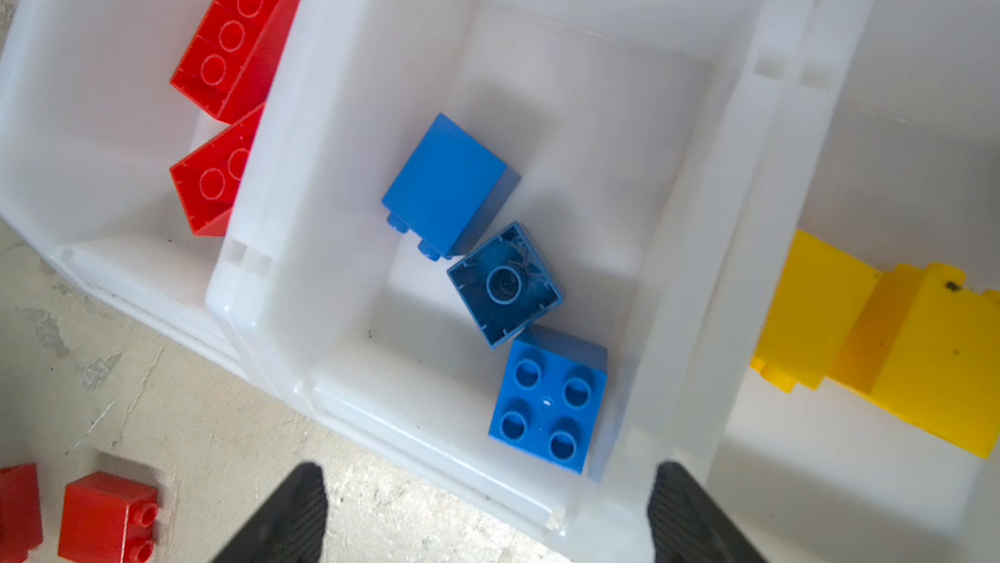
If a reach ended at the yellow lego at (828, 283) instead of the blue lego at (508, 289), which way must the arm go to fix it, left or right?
left
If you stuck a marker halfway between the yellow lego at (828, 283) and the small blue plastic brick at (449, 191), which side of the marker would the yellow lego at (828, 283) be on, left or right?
right
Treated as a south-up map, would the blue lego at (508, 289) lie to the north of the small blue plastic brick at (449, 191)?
yes
